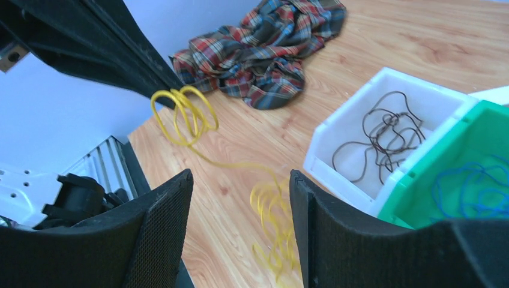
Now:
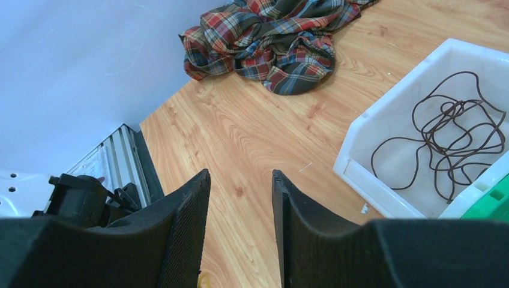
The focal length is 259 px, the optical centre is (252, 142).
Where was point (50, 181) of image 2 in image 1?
[58, 179]
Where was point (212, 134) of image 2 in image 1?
[198, 143]
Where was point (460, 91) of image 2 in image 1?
[395, 106]
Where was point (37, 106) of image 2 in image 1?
[29, 117]
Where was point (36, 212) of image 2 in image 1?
[46, 205]
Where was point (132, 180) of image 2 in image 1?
[121, 186]
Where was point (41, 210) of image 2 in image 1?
[50, 204]
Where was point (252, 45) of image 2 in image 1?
[235, 67]
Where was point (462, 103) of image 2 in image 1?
[397, 115]
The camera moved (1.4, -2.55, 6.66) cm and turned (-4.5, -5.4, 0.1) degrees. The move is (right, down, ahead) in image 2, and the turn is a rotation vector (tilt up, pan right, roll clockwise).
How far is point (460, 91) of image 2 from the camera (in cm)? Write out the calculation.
Same point in image 1: (395, 106)
Lens distortion: small
Corrected for the turn = (395, 106) rotated by (4.5, 5.4, -0.1) degrees = (431, 82)
Parallax in x = 431 − 460 = -29 px
Pixels from centre = 431 − 252 = 179 px
Depth = (focal length × move right − pixels from centre × move ahead) ÷ parallax = (259 × 1.4 − 179 × 6.66) ÷ (-29) = (362.6 − 1192.14) ÷ (-29) = -829.54 ÷ (-29) = 28.6 cm
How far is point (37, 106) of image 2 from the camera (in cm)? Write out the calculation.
Same point in image 1: (29, 117)
Lens distortion: small
Corrected for the turn = (29, 117) rotated by (4.5, 5.4, -0.1) degrees = (66, 99)
Parallax in x = 66 − 37 = 29 px
Pixels from centre = 66 − 252 = -186 px
Depth = (focal length × move right − pixels from centre × move ahead) ÷ parallax = (259 × 1.4 − (-186) × 6.66) ÷ 29 = (362.6 − (-1238.76)) ÷ 29 = 1601.36 ÷ 29 = 55.2 cm
